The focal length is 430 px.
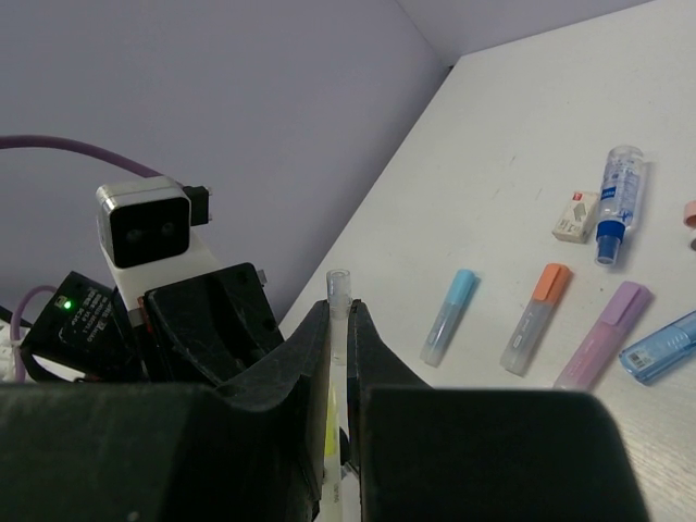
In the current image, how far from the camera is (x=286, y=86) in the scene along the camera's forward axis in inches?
30.17

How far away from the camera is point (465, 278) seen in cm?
49.7

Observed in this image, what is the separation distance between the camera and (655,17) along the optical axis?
0.532 meters

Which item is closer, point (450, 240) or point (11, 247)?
point (450, 240)

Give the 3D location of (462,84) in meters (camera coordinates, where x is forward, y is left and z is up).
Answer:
(0.798, -0.197, 0.326)

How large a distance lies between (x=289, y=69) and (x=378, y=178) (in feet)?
0.840

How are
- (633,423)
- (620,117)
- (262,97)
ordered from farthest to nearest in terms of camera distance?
(262,97), (620,117), (633,423)

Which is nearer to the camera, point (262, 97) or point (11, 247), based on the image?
point (11, 247)

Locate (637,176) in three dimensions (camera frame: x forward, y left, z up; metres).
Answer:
(0.411, -0.273, 0.079)

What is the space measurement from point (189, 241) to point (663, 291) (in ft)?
1.209

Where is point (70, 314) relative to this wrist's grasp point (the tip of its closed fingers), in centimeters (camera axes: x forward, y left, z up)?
(11.2, 17.2, -1.6)

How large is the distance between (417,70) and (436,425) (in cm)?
95.8

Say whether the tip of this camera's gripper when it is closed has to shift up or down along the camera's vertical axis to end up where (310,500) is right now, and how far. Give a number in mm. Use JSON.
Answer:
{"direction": "down", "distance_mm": 25}

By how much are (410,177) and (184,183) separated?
1.259 ft

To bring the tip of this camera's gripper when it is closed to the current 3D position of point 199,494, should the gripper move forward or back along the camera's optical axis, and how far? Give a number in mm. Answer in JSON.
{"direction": "back", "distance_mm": 115}

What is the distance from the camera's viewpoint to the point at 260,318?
0.760 ft

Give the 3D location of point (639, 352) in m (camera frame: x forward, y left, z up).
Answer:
(0.326, -0.218, -0.073)

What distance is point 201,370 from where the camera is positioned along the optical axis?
20.1 cm

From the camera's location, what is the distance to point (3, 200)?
1.973 ft

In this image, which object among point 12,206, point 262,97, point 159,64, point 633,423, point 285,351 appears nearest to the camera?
point 285,351

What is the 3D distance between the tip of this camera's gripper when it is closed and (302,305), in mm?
626

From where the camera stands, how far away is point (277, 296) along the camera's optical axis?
0.828m

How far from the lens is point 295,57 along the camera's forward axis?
76.5cm

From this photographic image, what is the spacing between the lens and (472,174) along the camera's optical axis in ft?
2.040

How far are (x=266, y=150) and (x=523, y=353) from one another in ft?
1.850

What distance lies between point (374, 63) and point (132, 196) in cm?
73.3

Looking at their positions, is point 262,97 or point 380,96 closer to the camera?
point 262,97
